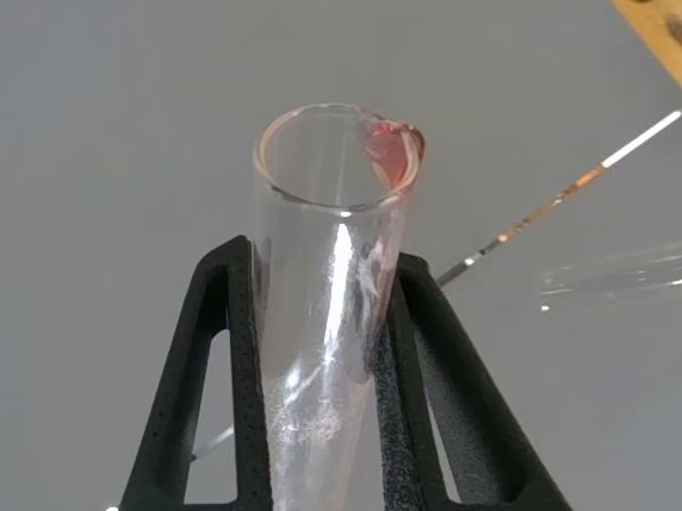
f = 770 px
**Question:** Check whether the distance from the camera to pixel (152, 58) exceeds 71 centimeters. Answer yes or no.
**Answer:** no

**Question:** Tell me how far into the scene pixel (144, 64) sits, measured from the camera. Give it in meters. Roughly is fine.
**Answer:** 0.46 meters

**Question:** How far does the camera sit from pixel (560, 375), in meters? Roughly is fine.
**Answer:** 0.44 meters

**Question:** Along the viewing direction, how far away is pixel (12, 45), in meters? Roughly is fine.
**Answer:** 0.46 meters

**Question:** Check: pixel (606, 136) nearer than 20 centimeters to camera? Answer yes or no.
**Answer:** no

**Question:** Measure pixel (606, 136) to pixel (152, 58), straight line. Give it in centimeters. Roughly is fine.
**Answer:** 26 centimeters

